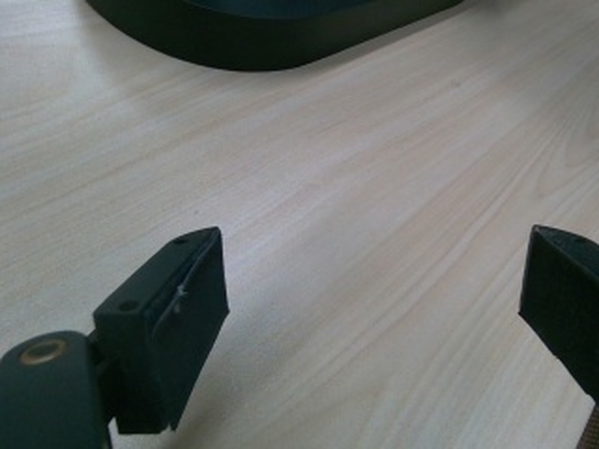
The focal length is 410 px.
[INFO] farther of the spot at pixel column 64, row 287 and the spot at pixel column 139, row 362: The spot at pixel column 64, row 287
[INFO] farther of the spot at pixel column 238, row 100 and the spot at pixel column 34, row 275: The spot at pixel column 238, row 100
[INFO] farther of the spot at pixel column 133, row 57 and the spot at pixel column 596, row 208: The spot at pixel column 596, row 208
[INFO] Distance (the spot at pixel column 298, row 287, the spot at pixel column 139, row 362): 0.088 m
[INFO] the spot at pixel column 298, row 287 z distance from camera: 0.152 m
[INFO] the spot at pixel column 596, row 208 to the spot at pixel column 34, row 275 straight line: 0.264 m
